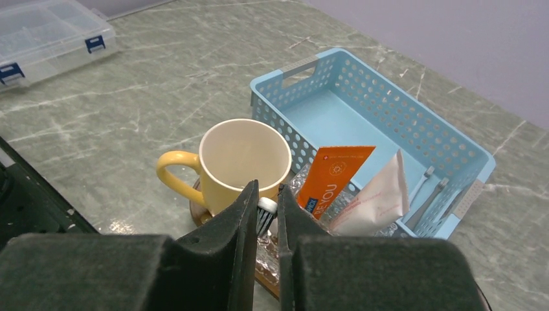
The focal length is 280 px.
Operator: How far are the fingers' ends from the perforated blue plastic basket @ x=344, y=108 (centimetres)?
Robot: 39.4 cm
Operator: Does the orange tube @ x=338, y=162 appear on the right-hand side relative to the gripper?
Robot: Yes
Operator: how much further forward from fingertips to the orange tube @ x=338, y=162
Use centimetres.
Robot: 5.0 cm
